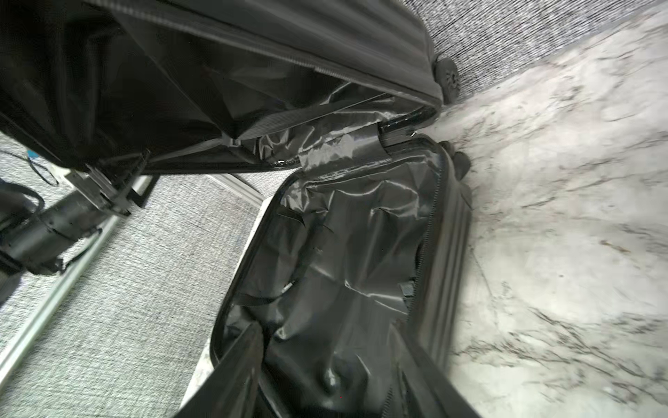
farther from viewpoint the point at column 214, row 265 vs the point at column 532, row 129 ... The point at column 214, row 265.
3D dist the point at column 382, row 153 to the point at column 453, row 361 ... 0.26 meters.
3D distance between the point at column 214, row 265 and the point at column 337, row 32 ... 0.85 meters.
